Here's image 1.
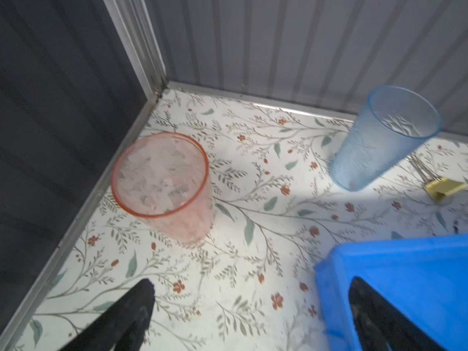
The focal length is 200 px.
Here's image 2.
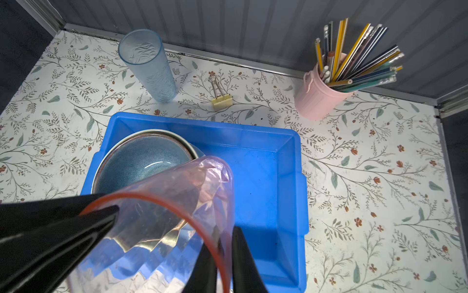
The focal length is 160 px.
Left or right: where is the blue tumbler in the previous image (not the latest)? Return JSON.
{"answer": "right"}

